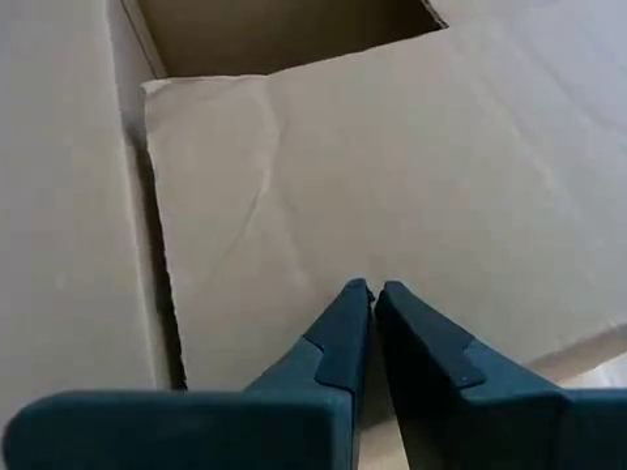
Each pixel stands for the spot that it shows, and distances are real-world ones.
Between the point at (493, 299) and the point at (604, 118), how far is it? 7.0 cm
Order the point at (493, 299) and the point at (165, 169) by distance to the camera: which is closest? the point at (493, 299)
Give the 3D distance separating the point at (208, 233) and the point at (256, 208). 1.5 cm
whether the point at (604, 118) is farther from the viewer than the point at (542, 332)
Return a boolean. true
